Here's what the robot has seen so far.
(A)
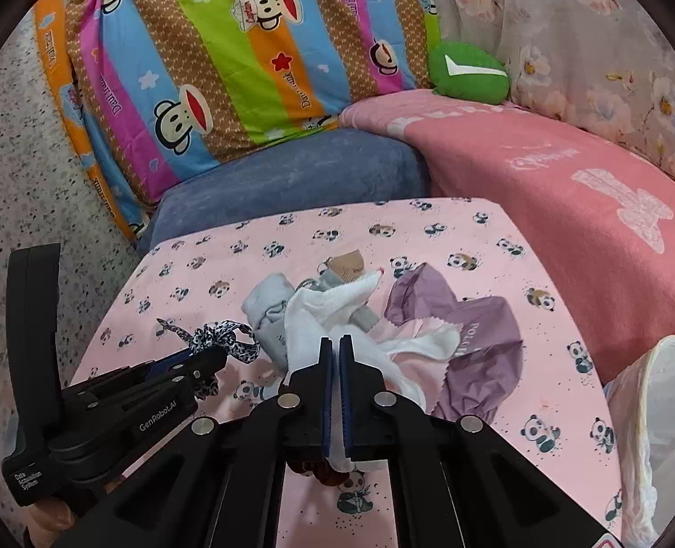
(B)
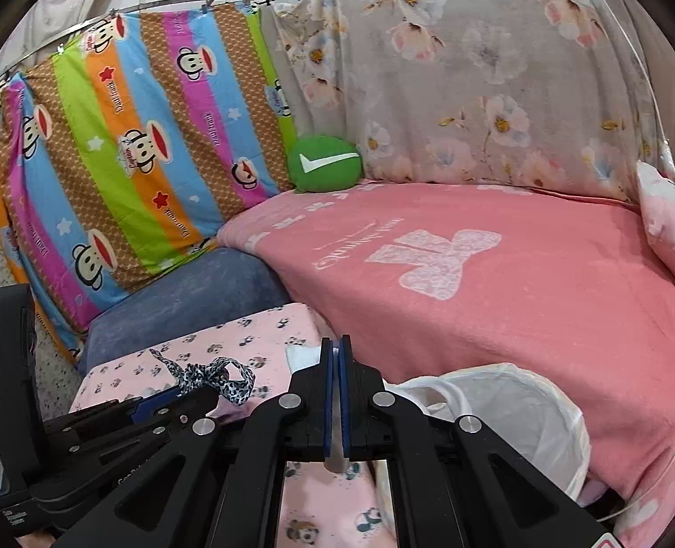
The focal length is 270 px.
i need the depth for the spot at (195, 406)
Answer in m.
0.136m.
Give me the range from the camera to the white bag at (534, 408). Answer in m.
I'd say 0.259m.
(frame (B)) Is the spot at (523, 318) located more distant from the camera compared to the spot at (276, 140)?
no
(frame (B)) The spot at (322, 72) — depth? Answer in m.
Roughly 0.973m.
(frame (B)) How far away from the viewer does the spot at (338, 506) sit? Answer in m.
0.207m from the camera.
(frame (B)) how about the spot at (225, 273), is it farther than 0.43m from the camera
yes
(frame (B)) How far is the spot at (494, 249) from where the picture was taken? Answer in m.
0.484m from the camera.
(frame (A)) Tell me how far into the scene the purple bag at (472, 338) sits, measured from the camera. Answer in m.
I'd say 0.160m.
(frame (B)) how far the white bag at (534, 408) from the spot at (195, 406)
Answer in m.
About 0.377m apart.
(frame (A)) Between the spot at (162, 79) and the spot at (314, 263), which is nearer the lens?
The spot at (314, 263), I think.
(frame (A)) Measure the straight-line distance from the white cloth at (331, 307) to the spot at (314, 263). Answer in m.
I get 0.164m.
